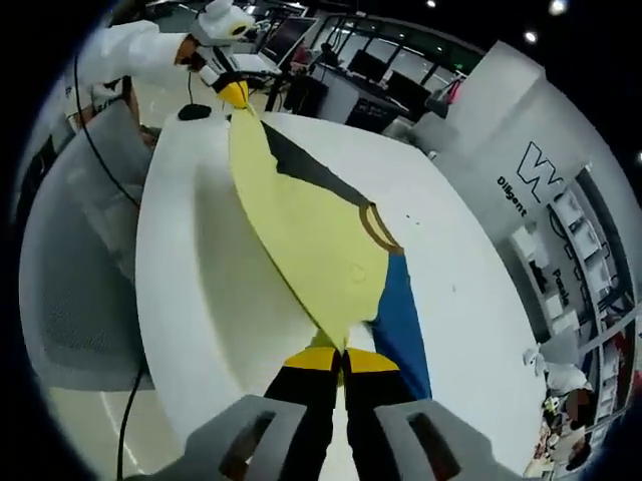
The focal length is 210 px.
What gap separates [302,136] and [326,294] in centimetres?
46.1

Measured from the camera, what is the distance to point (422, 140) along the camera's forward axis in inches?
79.27

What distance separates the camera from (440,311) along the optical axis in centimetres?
39.3

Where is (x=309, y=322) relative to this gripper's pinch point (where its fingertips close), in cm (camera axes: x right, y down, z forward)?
(-4.2, 4.0, 14.3)

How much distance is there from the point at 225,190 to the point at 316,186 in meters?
0.188

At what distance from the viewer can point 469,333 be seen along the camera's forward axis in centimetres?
40.0

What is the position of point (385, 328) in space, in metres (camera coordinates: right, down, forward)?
(0.081, 0.120, 0.305)

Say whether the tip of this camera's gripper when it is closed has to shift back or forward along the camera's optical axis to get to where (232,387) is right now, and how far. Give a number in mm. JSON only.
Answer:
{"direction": "forward", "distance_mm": 55}

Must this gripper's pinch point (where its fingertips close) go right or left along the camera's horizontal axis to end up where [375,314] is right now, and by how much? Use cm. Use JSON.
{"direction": "right", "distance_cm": 5.5}

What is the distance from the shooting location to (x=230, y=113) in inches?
18.40

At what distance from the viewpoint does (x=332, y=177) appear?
47.3cm

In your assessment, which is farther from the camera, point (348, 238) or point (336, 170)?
point (336, 170)

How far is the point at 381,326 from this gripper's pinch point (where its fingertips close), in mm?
196

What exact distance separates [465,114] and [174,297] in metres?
2.773

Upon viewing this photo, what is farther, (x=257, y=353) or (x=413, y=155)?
(x=413, y=155)

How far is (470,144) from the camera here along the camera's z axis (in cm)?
178.1

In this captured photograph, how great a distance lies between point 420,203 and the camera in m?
0.612

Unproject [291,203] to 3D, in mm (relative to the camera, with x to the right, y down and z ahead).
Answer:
(-74, -84, 368)

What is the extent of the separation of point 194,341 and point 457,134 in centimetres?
265.2

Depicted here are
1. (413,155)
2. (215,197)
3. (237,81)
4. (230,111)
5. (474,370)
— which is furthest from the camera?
(413,155)

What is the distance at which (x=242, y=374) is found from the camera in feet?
0.647

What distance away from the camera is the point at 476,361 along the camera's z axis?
1.189 ft

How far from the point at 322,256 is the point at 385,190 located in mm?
319

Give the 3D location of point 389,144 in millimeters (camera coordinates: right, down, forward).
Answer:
(247, -461, 817)

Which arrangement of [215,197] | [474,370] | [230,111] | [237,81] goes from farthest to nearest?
[230,111], [474,370], [215,197], [237,81]

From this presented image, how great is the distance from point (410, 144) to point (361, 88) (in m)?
0.848

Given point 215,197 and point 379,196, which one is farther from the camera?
point 379,196
